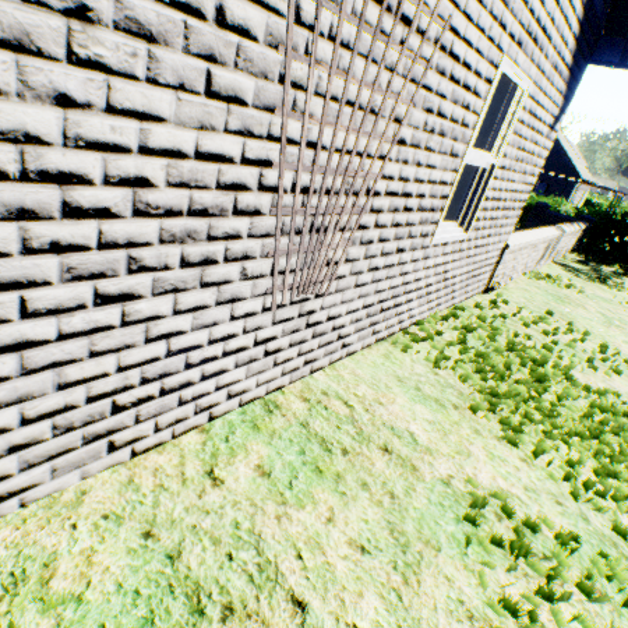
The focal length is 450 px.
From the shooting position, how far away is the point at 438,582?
2.03 meters

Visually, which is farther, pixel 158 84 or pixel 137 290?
pixel 137 290

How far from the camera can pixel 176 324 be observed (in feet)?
6.76

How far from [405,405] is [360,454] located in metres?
0.79

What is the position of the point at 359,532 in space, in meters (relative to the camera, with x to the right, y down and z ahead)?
(0.21, 1.04, 2.17)

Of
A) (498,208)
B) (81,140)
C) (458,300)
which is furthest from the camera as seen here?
(458,300)

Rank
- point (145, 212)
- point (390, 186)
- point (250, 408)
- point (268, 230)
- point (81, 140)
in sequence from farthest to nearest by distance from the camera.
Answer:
point (390, 186), point (250, 408), point (268, 230), point (145, 212), point (81, 140)

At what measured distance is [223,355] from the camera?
2.46 meters

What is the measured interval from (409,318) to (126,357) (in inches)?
133

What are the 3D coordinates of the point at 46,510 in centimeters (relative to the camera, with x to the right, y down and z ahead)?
(-113, 83, 184)

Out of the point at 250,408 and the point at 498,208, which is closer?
the point at 250,408

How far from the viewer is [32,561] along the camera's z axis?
161cm

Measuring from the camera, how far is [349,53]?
2167mm

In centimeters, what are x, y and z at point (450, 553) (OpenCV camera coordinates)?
(65, 116, 221)

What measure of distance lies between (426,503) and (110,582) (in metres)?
1.62

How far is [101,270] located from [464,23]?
2.76 metres

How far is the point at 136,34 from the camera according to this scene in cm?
135

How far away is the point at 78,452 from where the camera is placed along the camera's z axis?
1.94 meters

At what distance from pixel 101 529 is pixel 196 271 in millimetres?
1148

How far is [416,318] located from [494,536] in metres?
2.90

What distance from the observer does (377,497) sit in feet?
7.95

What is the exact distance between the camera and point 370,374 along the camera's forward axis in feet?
12.2
